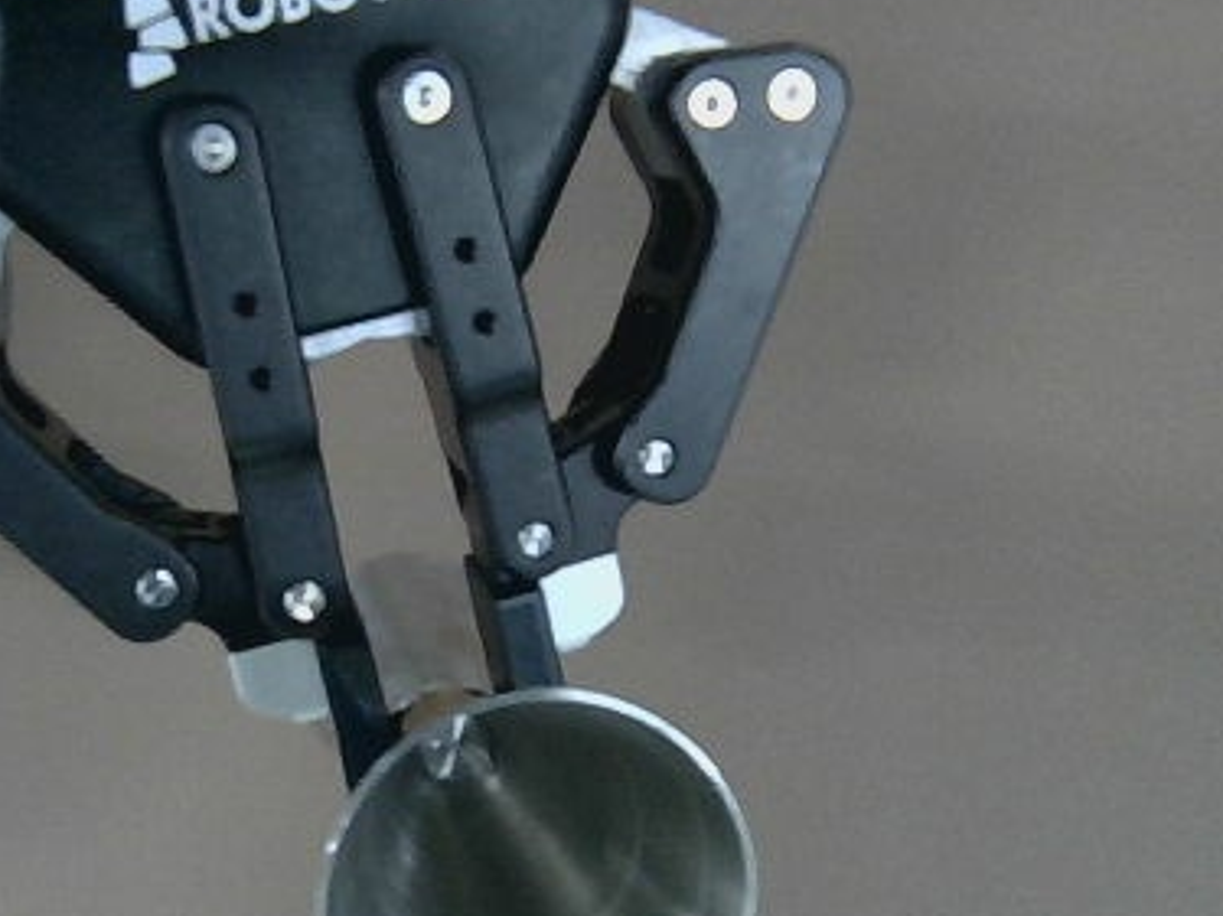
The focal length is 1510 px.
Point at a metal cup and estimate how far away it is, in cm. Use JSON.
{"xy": [546, 862], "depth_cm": 19.9}
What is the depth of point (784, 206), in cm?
19.5
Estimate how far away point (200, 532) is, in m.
0.204
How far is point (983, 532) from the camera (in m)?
0.363
